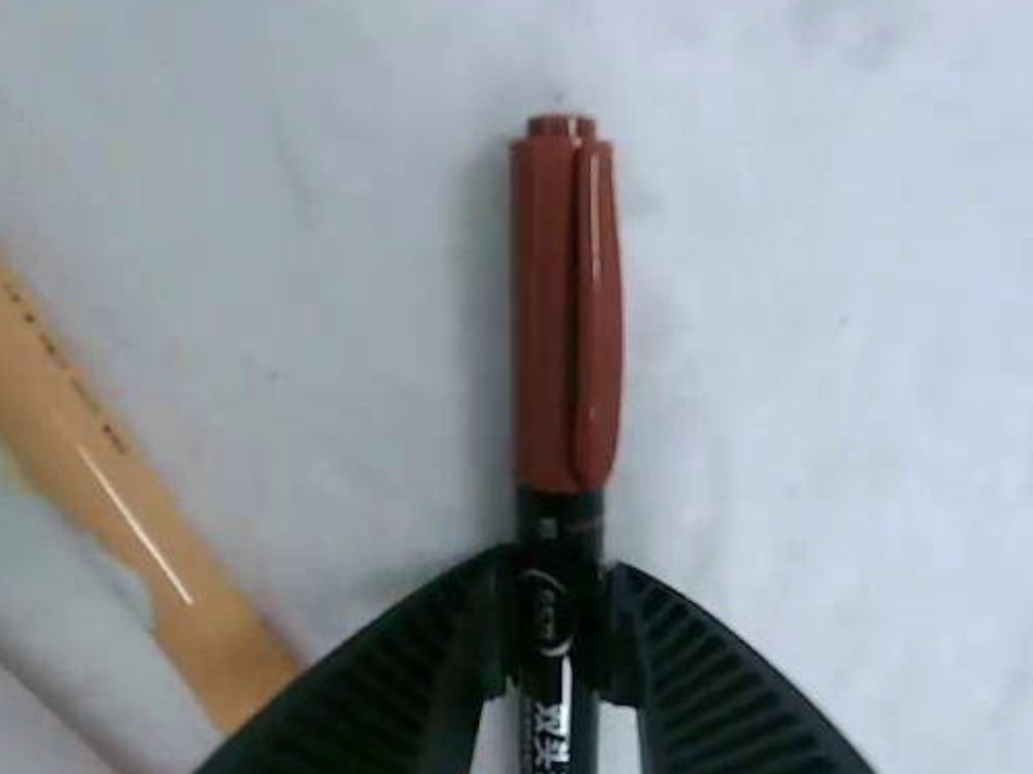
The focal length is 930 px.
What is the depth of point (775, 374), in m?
0.124
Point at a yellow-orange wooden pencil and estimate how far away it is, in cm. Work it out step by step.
Position in the image: (98, 477)
Edges: (17, 468), (102, 407)
Apparent size = √((102 − 17)² + (468 − 407)²) = 105 px
Physical size ≈ 1.3 cm
Distance from the camera = focal length × physical size ÷ apparent size = 930 × 1.3 ÷ 105 = 11.5 cm
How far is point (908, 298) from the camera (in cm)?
12.1
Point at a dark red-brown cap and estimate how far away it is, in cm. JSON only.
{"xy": [567, 312], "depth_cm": 11.5}
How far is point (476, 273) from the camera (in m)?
0.118
